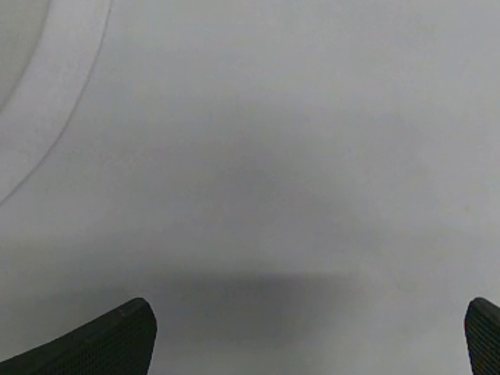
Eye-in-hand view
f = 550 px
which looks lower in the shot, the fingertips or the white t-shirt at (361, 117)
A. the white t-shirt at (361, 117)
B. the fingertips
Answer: B
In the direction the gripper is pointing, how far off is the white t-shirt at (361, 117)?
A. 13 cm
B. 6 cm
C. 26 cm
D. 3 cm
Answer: B
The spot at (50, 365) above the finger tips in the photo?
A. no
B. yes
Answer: A
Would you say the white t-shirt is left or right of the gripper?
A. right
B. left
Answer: A
